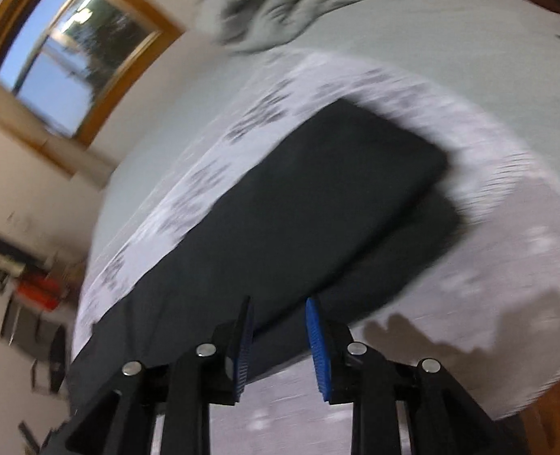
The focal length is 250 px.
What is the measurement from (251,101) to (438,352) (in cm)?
58.7

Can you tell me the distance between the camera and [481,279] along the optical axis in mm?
134

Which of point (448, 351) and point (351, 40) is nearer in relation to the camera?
point (448, 351)

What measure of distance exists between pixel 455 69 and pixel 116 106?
7.674 feet

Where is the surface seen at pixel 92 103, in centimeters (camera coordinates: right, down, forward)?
(-166.3, -114.5, 156.1)

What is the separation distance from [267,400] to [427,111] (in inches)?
13.39

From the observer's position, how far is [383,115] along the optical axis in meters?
0.256

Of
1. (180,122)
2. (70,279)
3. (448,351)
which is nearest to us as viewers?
(448,351)

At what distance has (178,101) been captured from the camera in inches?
51.90

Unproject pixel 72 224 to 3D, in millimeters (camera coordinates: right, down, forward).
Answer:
(-2377, -76, 2133)

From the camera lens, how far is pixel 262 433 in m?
0.174

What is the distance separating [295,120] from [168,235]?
31.7cm

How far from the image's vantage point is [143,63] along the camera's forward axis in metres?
1.505

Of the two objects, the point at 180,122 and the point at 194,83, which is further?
the point at 194,83

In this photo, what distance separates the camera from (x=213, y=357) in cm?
7.2

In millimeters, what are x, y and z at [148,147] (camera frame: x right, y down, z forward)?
(-680, -424, 1129)

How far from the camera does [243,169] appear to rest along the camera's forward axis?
38.8cm

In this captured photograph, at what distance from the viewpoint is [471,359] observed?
0.113m

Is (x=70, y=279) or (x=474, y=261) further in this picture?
(x=70, y=279)

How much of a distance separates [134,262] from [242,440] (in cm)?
48.4

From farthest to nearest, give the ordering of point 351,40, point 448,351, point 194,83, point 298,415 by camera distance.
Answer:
point 194,83
point 351,40
point 298,415
point 448,351

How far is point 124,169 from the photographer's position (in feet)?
4.355

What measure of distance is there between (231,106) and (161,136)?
62.0 centimetres
